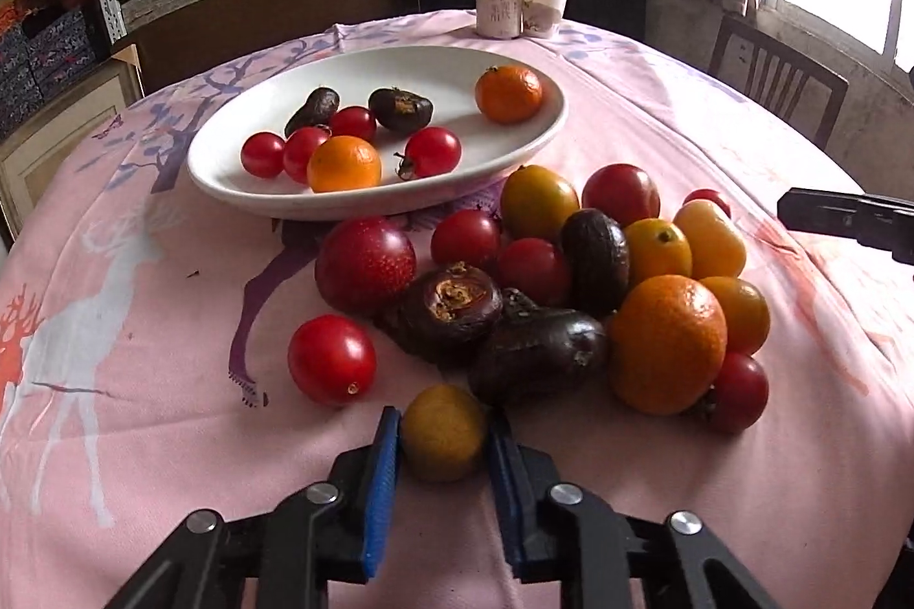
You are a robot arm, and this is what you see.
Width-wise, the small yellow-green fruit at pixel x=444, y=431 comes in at 2.5 centimetres.
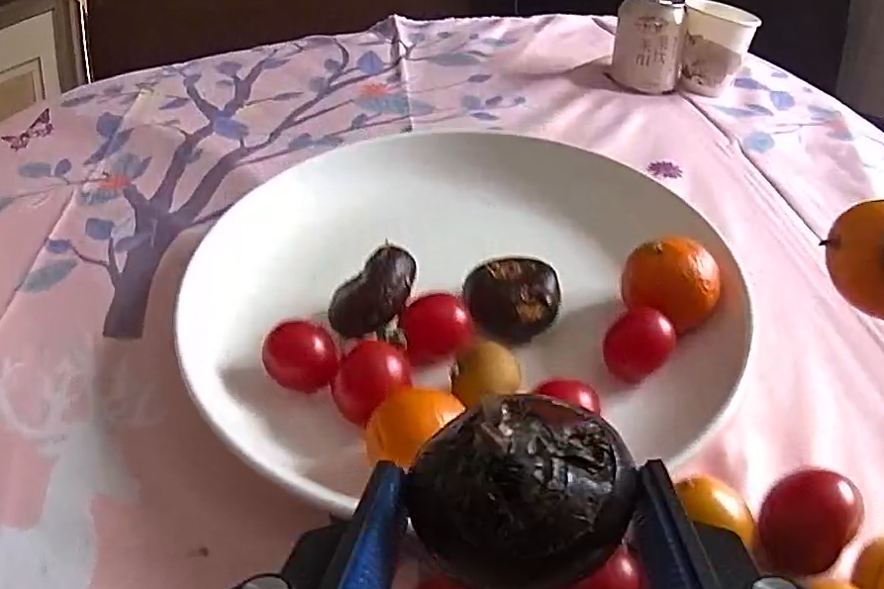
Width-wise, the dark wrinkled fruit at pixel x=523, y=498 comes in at 4.2 centimetres.
